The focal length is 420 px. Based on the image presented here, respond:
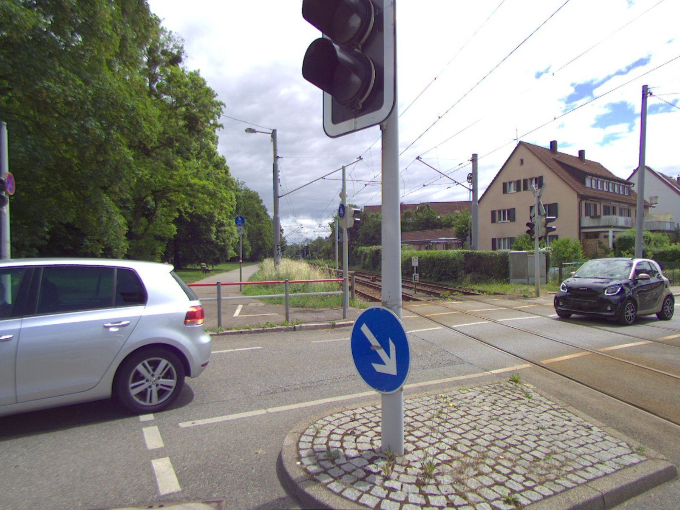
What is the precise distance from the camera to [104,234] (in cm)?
1410

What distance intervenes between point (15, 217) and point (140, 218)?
15.9 m

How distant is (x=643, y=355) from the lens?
6.59 metres

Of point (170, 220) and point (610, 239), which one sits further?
point (610, 239)

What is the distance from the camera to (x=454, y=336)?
8.01 meters

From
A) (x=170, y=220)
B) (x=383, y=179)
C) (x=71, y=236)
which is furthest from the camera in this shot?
(x=170, y=220)

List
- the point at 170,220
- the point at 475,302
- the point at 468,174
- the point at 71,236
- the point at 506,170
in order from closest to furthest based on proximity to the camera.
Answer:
the point at 475,302
the point at 468,174
the point at 71,236
the point at 170,220
the point at 506,170

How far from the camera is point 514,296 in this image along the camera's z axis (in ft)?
51.3

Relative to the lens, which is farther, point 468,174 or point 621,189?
point 621,189

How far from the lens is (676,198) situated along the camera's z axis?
54.9 meters

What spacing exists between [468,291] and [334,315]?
35.0ft

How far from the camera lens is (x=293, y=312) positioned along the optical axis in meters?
10.5

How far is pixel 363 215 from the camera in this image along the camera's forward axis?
6054cm

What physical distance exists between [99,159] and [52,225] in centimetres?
1872

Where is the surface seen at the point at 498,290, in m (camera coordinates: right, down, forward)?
(6.88, 1.49, 18.45)

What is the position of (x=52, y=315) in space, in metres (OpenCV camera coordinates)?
(-2.51, 0.51, 3.54)

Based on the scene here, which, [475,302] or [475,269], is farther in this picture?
[475,269]

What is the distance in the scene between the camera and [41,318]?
3449 millimetres

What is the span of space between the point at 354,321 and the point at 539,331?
12.9 ft

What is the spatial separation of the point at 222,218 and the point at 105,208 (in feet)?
79.9

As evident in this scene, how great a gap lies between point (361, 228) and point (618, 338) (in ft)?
166

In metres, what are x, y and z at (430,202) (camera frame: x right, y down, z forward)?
(16.73, -9.44, 78.42)

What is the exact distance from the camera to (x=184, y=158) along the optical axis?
1024 inches
